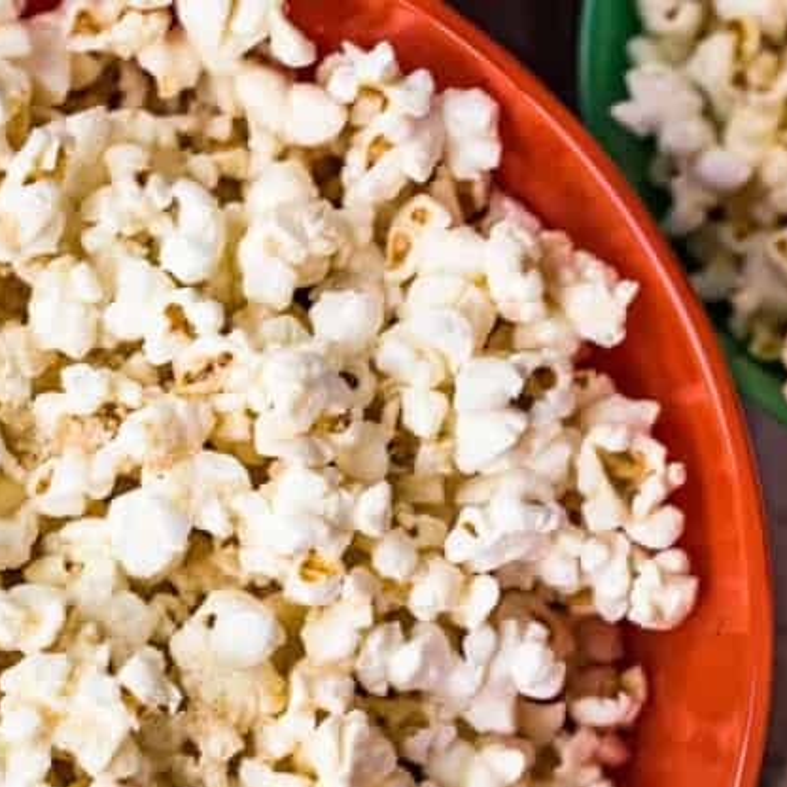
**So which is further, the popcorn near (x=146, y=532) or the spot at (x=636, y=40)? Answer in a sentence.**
Seen from the camera, of the popcorn near (x=146, y=532) and the spot at (x=636, y=40) the further one is the spot at (x=636, y=40).

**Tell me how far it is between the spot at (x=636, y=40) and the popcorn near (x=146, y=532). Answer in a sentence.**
The distance of the spot at (x=636, y=40) from the popcorn near (x=146, y=532) is about 189 millimeters.

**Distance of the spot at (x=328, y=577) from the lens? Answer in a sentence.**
Along the camera's viewing axis, the spot at (x=328, y=577) is 669 millimeters out.

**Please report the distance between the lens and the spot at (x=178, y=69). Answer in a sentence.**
From the viewpoint of this photo, the spot at (x=178, y=69) is 701 millimeters away.

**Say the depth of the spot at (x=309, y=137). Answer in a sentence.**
The scene depth at the spot at (x=309, y=137) is 698 millimeters.

